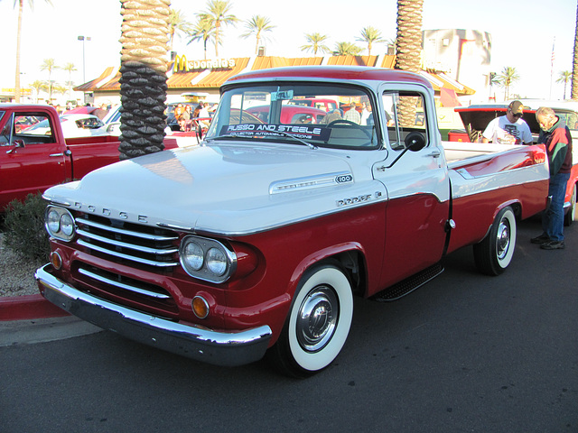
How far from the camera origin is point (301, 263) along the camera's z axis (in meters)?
2.93

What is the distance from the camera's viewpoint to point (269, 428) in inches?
111

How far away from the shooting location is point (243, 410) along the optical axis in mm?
2975

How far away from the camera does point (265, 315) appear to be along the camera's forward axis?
8.99 ft

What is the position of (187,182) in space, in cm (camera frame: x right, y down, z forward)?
(-61, -20, 302)

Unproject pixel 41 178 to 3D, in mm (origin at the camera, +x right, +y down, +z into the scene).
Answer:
(-3505, -543, 7062)

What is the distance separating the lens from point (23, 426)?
2.78m

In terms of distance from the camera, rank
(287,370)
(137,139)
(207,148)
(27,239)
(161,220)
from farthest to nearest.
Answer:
(137,139) > (27,239) > (207,148) > (287,370) > (161,220)

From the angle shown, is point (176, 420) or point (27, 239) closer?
point (176, 420)

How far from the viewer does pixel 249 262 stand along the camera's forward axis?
2662 mm

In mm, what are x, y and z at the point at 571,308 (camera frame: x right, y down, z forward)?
(2608, 856, 4617)

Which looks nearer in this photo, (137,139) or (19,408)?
(19,408)

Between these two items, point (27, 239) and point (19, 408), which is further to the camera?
point (27, 239)

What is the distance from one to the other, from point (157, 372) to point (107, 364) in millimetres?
388

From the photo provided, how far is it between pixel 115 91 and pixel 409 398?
45.5 m

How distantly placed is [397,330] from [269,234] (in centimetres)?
193

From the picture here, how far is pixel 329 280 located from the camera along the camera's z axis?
3.30 meters

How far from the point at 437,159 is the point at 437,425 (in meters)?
2.30

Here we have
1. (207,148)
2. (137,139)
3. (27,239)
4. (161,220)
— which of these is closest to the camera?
(161,220)

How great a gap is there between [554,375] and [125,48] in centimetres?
538

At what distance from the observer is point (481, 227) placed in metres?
5.00

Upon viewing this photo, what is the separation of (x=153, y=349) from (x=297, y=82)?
232 cm

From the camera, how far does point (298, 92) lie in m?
3.91
